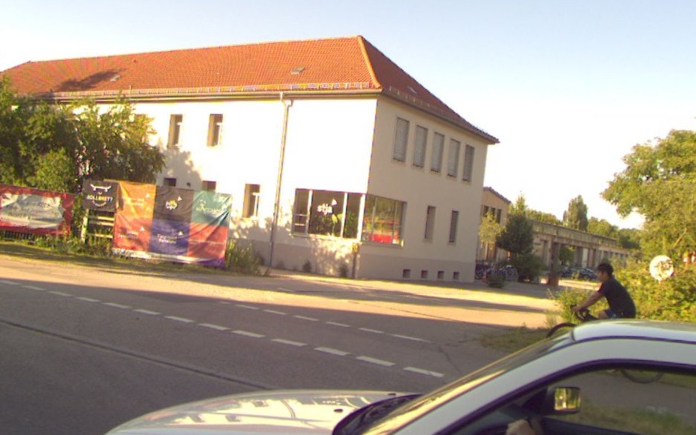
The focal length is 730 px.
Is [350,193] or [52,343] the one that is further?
[350,193]

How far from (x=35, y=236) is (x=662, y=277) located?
1919 centimetres

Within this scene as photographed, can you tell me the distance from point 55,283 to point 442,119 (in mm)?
26768

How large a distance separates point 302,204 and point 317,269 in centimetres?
489

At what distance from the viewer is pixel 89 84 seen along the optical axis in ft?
159

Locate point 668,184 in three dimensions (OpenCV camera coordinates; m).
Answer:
(10.66, -1.05, 25.52)

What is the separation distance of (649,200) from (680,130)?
434cm

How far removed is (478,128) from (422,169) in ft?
22.7

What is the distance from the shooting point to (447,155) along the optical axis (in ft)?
132

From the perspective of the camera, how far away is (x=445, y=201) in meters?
40.6

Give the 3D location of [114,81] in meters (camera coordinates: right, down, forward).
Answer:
(-15.38, -8.58, 47.17)

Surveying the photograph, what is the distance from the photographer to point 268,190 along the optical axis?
36474mm

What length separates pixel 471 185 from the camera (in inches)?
1706

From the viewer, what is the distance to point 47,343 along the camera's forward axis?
833cm

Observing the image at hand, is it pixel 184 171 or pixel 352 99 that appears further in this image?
pixel 184 171

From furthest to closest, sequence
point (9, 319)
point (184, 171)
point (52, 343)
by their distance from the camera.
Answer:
point (184, 171)
point (9, 319)
point (52, 343)

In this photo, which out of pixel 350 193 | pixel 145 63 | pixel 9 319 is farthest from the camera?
pixel 145 63

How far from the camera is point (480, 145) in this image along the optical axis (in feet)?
145

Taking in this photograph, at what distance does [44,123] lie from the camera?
2736cm

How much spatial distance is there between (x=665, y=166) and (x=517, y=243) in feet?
94.5

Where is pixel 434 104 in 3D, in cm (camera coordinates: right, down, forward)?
(478, -608, 4199)

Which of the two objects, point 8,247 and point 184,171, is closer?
point 8,247

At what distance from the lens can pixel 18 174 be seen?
2718 centimetres
